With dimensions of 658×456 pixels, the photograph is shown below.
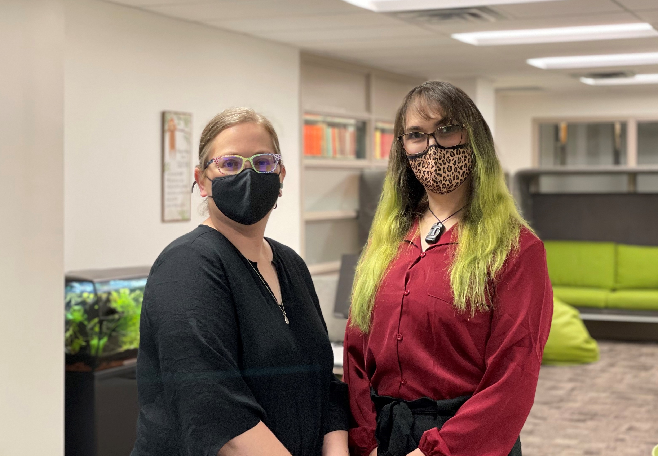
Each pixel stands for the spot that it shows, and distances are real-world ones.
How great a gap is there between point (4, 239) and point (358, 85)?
514cm

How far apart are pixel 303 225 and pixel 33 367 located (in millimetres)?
3636

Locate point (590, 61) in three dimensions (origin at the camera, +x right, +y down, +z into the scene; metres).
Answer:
(2.25, -1.43, 7.59)

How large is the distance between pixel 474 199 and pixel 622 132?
8.96m

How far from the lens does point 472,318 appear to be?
6.31 feet

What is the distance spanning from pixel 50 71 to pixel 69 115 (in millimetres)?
1199

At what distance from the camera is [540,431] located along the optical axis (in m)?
5.56

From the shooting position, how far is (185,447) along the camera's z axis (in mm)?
1764

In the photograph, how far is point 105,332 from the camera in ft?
13.5

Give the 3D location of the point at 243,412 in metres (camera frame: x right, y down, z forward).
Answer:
(-0.17, 0.37, 1.77)

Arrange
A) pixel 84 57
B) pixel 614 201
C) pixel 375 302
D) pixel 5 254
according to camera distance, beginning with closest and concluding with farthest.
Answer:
pixel 375 302 < pixel 5 254 < pixel 84 57 < pixel 614 201

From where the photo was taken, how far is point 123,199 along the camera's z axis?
5.24 meters

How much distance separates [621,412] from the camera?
598cm

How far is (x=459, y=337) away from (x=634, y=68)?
22.3 ft

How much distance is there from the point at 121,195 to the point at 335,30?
6.26 feet

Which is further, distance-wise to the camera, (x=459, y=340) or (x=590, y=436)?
(x=590, y=436)

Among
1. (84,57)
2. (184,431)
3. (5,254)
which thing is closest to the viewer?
(184,431)

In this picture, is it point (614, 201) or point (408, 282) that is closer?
point (408, 282)

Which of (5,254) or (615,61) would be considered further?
(615,61)

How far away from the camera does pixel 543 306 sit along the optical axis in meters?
1.93

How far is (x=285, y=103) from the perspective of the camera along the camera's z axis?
22.3 feet

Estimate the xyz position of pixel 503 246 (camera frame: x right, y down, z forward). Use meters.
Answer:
(0.38, 0.04, 1.95)

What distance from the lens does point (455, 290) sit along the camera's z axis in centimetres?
192
